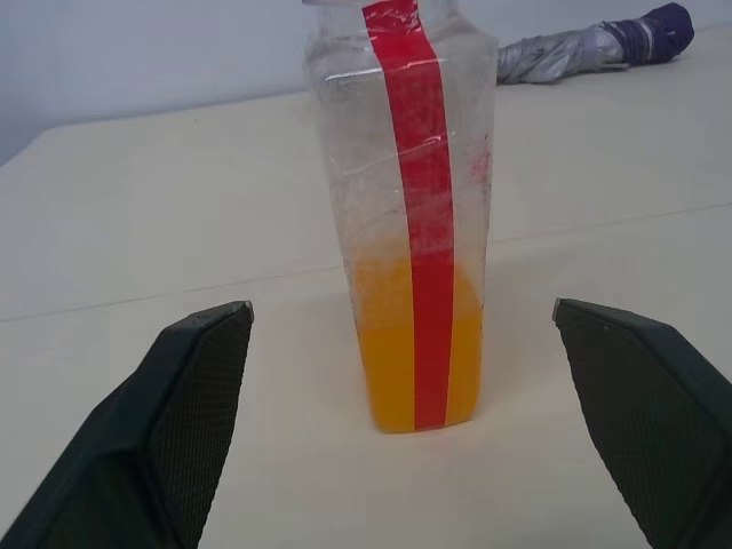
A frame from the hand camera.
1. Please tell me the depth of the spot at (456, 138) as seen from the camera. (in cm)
11.7 cm.
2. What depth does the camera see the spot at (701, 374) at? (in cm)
6.6 cm.
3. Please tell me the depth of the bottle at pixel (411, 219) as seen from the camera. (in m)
0.126 m.
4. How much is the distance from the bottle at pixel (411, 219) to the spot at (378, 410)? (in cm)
7.5 cm.
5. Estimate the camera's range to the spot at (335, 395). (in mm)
183 mm.
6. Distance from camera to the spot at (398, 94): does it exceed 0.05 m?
Yes.
